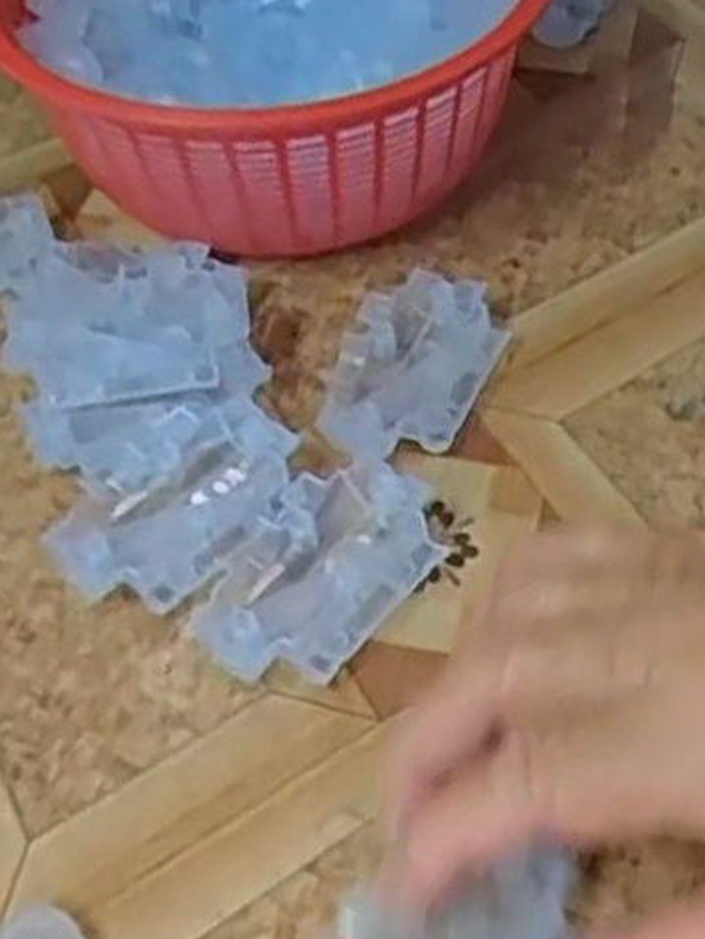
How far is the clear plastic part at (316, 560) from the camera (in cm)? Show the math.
Edges: (413, 478), (229, 673)
True span ≈ 7.0 cm
Apparent span = √((413 - 229)² + (673 - 478)²) = 268 px
Focal length ≈ 1380 px
Depth = focal length × true span / apparent span = 1380 × 7.0 / 268 = 36.0 cm
